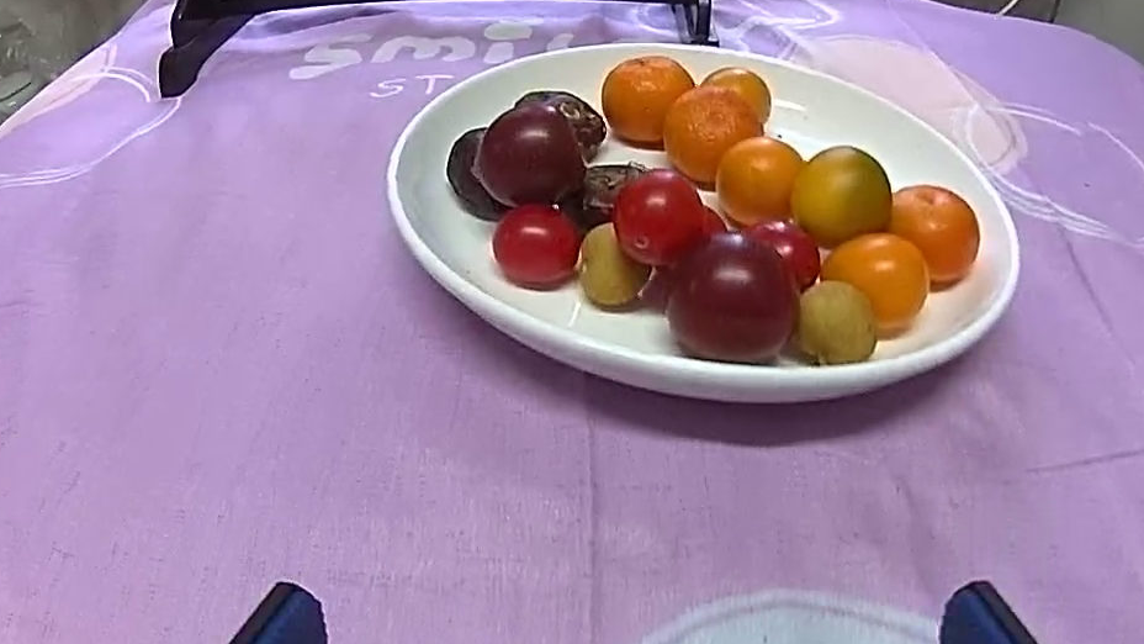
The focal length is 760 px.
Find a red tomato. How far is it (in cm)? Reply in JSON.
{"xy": [535, 246], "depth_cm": 25.9}
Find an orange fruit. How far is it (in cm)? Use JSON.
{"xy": [645, 84], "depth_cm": 33.3}
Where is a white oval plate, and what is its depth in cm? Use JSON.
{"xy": [816, 112], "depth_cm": 37.3}
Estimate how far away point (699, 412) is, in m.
0.245
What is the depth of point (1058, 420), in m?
0.257
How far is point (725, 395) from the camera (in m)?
0.222
